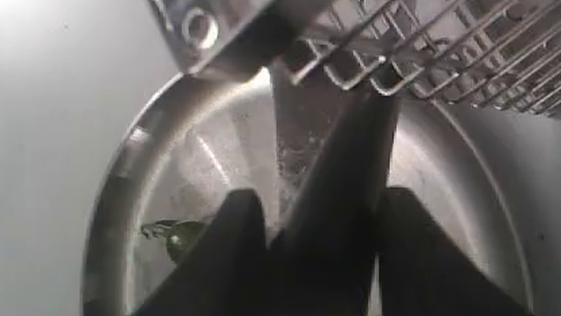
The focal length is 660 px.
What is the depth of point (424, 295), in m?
0.09
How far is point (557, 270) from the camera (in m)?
0.27
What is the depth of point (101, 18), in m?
0.45
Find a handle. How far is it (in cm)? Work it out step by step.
Position in the image: (327, 218)
Edges: (288, 220), (372, 233)
Apparent span = sqrt((372 - 288)^2 + (233 - 220)^2) = 85 px
Real span: about 1.4 cm
Depth = focal length * real span / apparent span = 660 * 1.4 / 85 = 10.9 cm
